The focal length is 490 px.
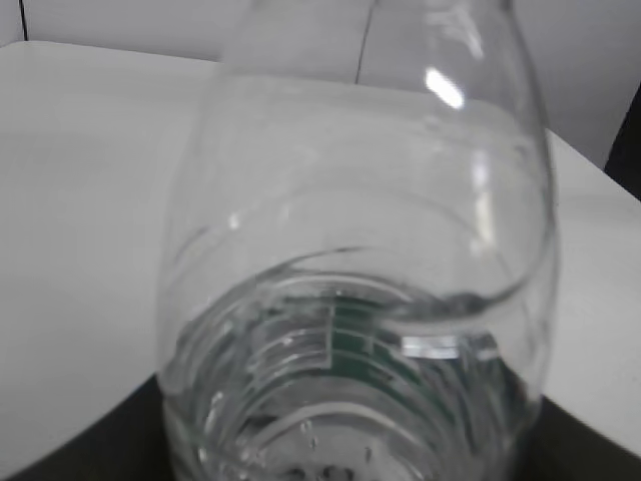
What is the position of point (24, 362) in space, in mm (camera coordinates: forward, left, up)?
(200, 119, -56)

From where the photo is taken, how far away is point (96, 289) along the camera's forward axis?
24.3cm

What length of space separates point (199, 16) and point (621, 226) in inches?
19.34

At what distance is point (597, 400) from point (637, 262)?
147mm

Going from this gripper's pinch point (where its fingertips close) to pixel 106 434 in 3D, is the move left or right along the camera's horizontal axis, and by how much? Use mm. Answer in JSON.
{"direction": "left", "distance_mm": 36}

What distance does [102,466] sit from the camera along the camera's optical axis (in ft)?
0.226

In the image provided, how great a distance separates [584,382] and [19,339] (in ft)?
0.820

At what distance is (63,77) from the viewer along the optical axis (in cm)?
48.2

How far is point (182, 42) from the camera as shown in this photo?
1.975 ft

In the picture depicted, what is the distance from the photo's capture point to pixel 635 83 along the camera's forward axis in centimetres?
62.1

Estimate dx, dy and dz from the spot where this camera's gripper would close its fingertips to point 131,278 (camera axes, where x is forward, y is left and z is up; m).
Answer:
(0.134, 0.100, 0.008)

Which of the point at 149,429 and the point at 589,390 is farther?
the point at 589,390

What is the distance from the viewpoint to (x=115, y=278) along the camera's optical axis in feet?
0.827

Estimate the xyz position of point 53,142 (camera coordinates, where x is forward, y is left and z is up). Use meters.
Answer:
(0.367, 0.197, 0.060)

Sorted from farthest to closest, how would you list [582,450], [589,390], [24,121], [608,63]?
[608,63] > [24,121] > [589,390] > [582,450]

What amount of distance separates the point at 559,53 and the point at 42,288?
1.989 feet

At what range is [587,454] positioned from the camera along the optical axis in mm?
71

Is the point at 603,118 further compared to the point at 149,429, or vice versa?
the point at 603,118

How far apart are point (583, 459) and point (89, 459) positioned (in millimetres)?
70

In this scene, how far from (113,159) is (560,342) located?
12.17 inches

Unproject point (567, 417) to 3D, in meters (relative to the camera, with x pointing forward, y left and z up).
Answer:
(0.083, -0.041, -0.032)

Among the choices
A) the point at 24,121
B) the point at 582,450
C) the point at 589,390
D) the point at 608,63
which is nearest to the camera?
the point at 582,450

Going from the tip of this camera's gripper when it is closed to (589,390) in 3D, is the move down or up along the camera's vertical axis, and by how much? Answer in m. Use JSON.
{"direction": "down", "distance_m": 0.040}

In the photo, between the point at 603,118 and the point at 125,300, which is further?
the point at 603,118

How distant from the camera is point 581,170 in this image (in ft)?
1.477

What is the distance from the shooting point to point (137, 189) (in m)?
0.328

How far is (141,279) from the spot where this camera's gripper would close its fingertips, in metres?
0.166
